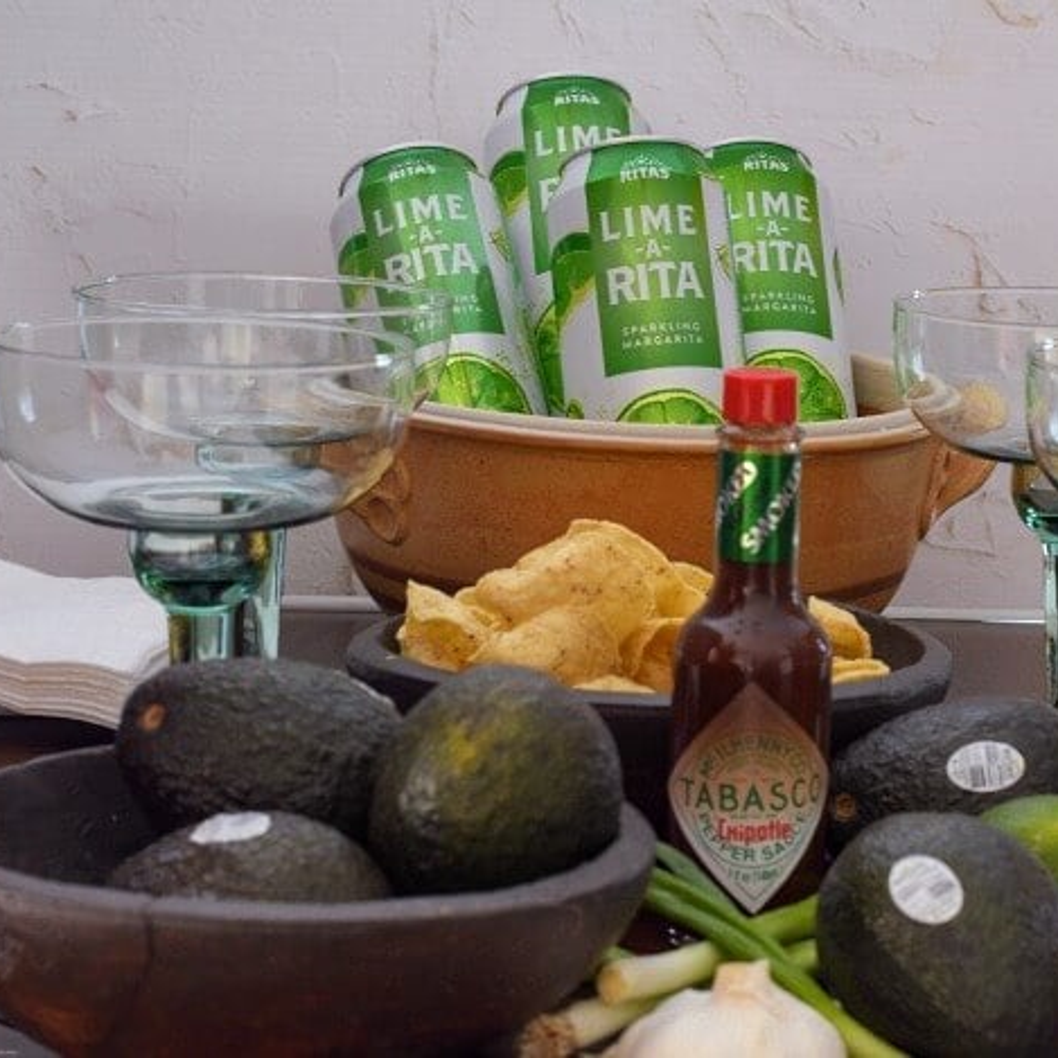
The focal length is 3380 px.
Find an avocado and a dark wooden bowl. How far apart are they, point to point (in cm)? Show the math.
Avocado: at (253, 741), depth ≈ 95.4 cm
Dark wooden bowl: at (653, 711), depth ≈ 108.1 cm
Gap across the image ≈ 11.3 cm
Depth gap = 108.1 − 95.4 = 12.7 cm
Straight-line distance = √(gap across the image² + depth gap²) = √(11.3² + 12.7²) = 17.0 cm
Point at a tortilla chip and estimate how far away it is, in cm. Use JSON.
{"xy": [574, 583], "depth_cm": 114.8}
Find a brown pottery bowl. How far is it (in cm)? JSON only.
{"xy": [648, 492], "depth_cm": 135.4}
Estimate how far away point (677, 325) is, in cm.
136.4
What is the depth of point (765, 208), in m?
1.456
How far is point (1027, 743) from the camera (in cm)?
108.2
